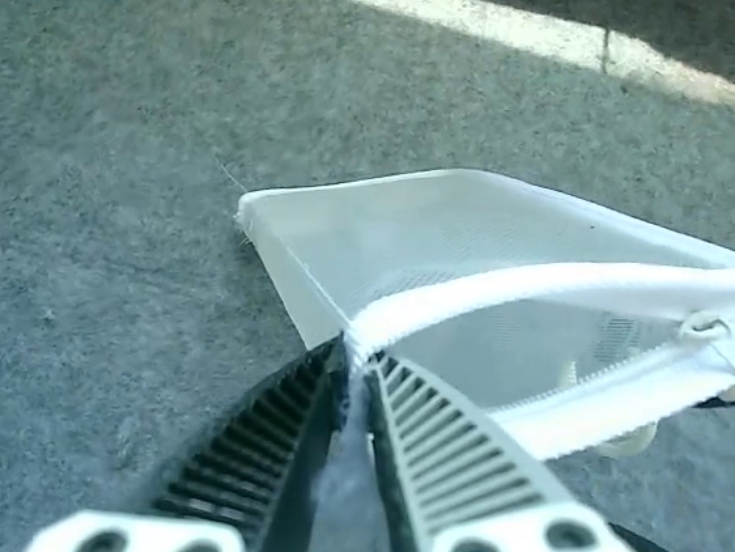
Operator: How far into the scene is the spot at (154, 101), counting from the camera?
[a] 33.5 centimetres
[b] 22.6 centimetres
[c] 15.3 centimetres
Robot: [a]
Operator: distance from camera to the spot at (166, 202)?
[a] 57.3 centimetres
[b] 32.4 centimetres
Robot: [b]
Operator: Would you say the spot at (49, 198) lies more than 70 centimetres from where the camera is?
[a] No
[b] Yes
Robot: [a]
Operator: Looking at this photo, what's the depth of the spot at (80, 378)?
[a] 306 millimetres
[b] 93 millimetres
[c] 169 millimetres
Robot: [a]
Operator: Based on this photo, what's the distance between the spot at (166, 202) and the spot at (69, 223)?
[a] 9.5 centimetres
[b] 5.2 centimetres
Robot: [b]
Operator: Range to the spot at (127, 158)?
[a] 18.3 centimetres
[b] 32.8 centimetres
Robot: [b]
